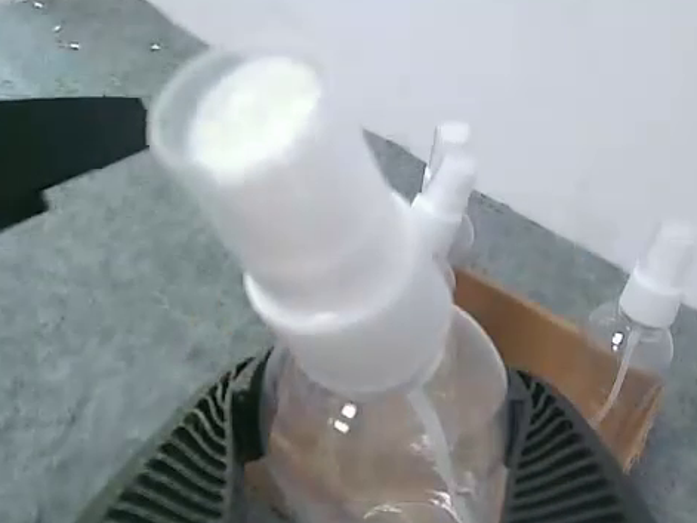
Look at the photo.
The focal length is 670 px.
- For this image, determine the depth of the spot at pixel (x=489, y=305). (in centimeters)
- Approximately 37.5 cm.
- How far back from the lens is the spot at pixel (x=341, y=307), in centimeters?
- Approximately 8.4 cm.
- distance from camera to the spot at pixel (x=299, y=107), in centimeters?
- Approximately 6.7 cm.
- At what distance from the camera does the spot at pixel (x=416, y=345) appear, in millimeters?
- Approximately 95 mm.
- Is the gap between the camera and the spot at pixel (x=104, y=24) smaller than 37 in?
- Yes.
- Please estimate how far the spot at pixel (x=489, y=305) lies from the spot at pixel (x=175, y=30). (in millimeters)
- Approximately 457 mm.
